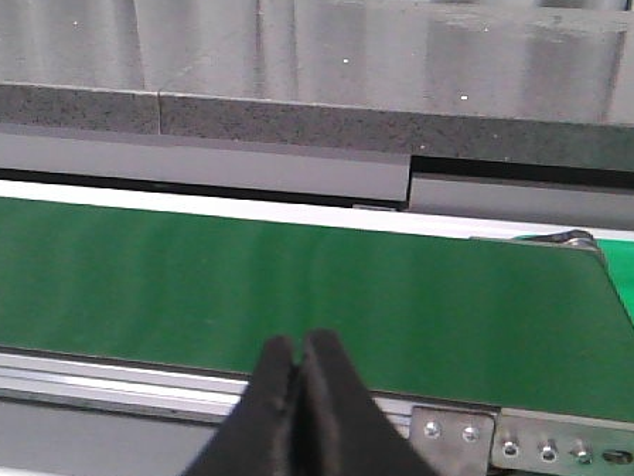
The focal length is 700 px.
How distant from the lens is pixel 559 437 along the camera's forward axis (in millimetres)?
290

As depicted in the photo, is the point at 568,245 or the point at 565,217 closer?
the point at 568,245

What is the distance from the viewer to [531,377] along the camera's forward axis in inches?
12.39

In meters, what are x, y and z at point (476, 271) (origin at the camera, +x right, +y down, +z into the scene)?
(0.089, 0.018, 0.395)

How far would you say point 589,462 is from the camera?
292mm

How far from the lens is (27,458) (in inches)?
13.82

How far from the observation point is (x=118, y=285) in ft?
1.197

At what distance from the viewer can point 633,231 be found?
61.5 centimetres

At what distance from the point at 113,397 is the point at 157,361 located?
0.026 metres

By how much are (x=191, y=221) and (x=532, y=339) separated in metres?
0.212

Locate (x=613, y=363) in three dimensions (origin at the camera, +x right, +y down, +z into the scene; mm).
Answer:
(135, 56, 328)

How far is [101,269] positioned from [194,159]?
26.3 cm

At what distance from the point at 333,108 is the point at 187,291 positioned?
0.884 feet

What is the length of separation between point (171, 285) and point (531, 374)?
0.182 m

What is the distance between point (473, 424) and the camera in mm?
296

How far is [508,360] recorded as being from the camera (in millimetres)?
324

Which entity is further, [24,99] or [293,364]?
[24,99]

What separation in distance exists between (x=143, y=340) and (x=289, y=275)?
0.091 m

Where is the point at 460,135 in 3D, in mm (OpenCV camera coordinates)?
(119, -85, 579)

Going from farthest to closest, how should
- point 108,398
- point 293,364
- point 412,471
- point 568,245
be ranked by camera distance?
point 568,245 > point 108,398 > point 293,364 > point 412,471

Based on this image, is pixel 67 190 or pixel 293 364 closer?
pixel 293 364

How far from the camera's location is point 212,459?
0.258 feet

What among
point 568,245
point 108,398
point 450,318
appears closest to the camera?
point 108,398
